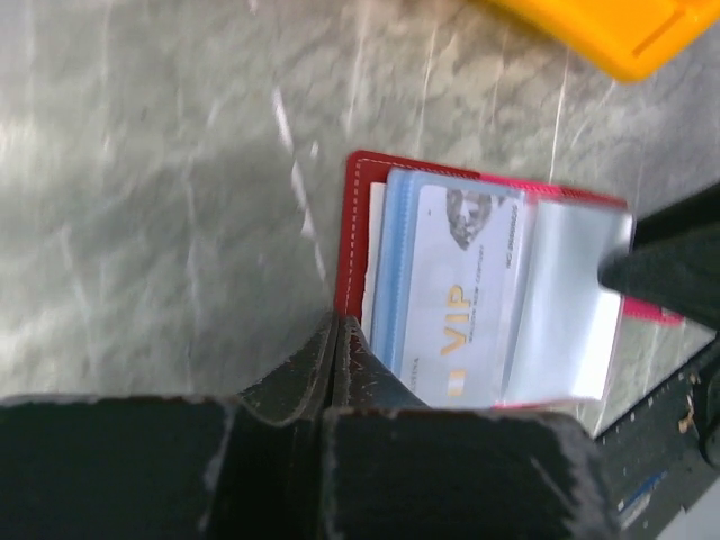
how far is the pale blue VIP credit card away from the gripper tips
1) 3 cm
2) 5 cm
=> 2)
